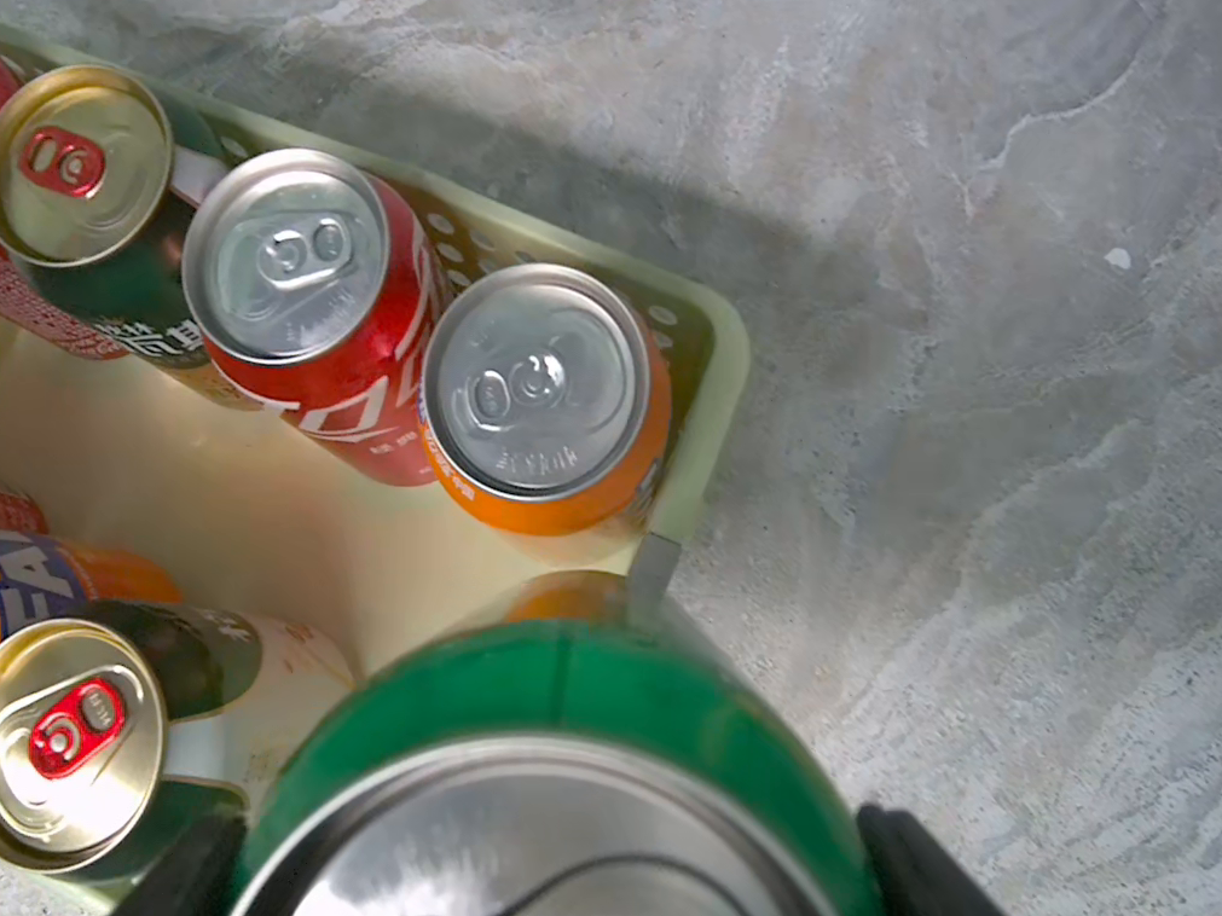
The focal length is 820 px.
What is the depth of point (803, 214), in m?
0.334
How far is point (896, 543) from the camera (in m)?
0.298
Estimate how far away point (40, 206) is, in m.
0.218
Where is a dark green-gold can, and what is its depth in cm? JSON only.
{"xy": [98, 170], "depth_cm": 21.8}
